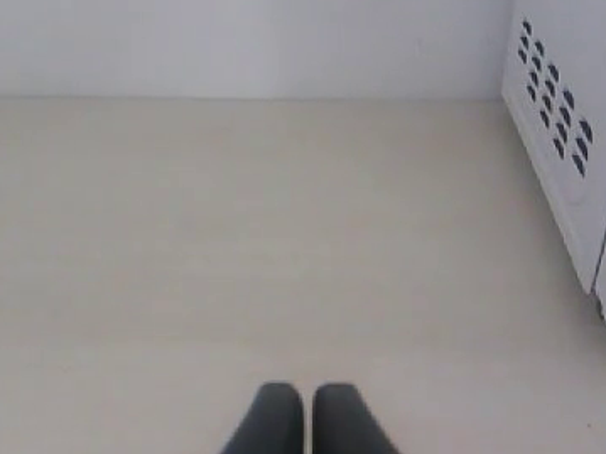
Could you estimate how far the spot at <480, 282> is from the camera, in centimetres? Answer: 45.7 cm
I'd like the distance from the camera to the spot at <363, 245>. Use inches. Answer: 19.3 in
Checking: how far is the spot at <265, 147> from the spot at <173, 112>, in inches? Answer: 3.8 in
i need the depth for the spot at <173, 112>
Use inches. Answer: 25.6 in
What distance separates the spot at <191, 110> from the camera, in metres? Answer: 0.650 m
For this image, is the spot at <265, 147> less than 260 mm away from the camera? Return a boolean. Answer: false
